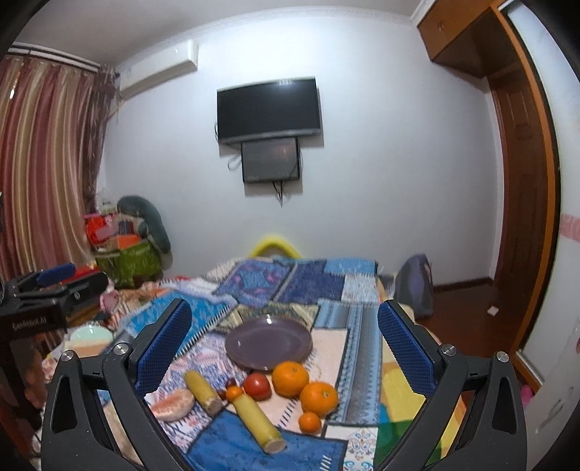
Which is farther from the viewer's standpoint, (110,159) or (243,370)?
(110,159)

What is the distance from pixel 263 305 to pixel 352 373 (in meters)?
0.36

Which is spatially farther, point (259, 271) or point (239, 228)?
point (239, 228)

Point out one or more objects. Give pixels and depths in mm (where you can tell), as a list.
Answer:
- backpack (415,286): 1311 mm
- empty purple plate (268,344): 467 mm
- wooden door (518,202)
- red tomato (257,386): 315 mm
- pink pomelo segment (173,404): 257 mm

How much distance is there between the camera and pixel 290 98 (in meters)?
1.31

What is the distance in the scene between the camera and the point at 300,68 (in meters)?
1.30

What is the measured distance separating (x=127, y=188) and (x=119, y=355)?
2.16m

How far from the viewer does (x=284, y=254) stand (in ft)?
5.32

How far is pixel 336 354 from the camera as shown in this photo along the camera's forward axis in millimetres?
425

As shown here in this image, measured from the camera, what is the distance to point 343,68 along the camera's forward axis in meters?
1.26

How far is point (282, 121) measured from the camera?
1358 millimetres

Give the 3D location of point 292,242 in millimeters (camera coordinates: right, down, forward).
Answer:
(66, 18, 1617)

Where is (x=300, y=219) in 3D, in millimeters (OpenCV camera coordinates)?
(120, -142, 1572)

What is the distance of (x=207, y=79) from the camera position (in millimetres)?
1382

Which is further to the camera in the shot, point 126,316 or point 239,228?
point 239,228

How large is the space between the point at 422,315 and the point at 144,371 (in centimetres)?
160.0

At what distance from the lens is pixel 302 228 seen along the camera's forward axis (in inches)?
62.38

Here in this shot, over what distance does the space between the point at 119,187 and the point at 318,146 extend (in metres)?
1.80
